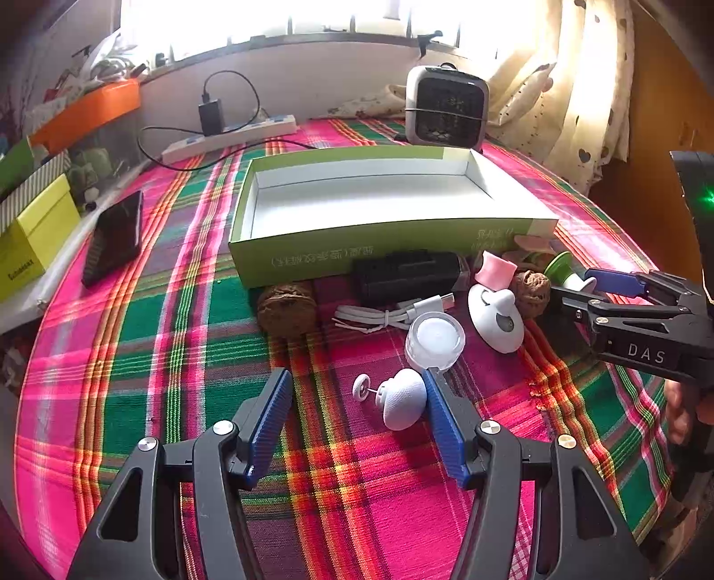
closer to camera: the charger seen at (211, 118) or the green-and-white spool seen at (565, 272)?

the green-and-white spool

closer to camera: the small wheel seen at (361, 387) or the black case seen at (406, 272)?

the small wheel

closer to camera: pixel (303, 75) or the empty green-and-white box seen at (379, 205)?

the empty green-and-white box seen at (379, 205)

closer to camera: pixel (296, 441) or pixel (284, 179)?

pixel (296, 441)

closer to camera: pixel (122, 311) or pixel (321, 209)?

pixel (122, 311)

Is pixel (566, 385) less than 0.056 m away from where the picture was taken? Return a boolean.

false

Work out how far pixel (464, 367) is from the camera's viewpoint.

0.129 m

